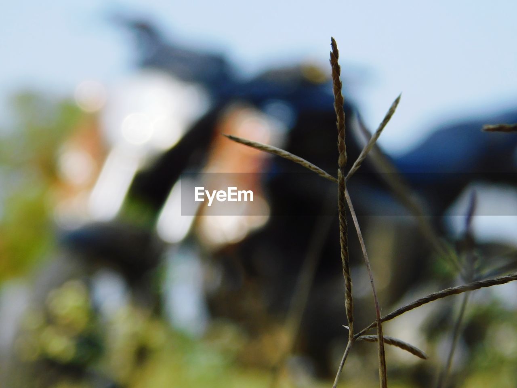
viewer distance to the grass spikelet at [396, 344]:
0.262m
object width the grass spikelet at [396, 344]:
0.003m
